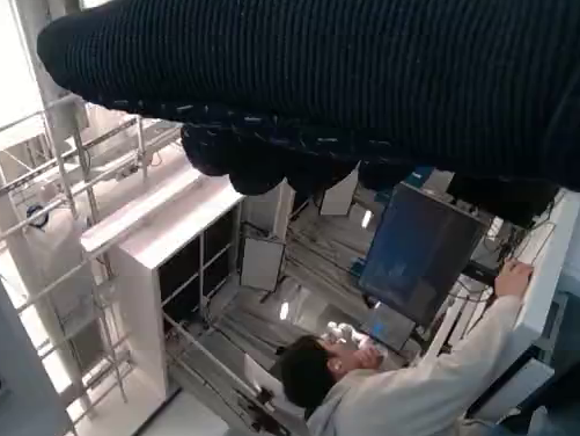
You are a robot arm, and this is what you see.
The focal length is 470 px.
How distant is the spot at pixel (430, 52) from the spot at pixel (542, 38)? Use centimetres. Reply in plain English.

approx 1.3cm

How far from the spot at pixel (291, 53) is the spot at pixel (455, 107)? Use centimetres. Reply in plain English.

I get 2.4cm.

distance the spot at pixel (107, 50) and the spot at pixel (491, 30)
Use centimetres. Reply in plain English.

Around 6.1cm, point to point.

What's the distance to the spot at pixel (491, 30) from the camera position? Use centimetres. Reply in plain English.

Maybe 6.0cm.

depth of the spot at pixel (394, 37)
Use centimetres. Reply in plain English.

The camera is 6.4cm from the spot at pixel (394, 37).

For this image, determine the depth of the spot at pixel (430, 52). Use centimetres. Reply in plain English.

It's roughly 6.3cm from the lens.

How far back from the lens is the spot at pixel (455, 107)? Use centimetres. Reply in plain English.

Close to 6.4cm.

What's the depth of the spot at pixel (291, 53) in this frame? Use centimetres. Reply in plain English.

Its depth is about 6.9cm.

